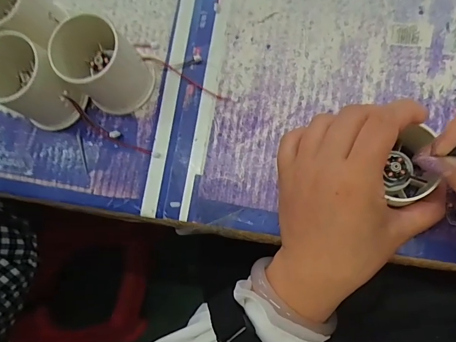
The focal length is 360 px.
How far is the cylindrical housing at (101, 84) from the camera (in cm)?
27.0
